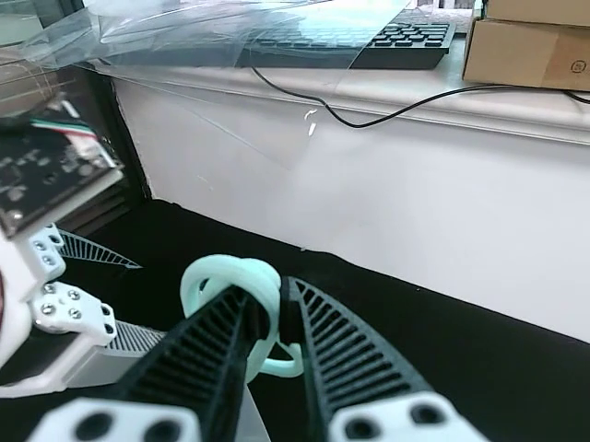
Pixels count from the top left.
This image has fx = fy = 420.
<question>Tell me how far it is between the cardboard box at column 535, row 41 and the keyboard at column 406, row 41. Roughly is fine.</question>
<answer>0.12 m</answer>
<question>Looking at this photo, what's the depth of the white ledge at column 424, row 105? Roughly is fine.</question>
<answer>0.38 m</answer>
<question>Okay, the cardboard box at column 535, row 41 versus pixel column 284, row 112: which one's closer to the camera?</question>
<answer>the cardboard box at column 535, row 41</answer>
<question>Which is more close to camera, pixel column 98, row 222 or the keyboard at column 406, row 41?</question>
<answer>the keyboard at column 406, row 41</answer>
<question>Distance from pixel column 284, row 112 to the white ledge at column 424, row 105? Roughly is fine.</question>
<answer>0.18 m</answer>
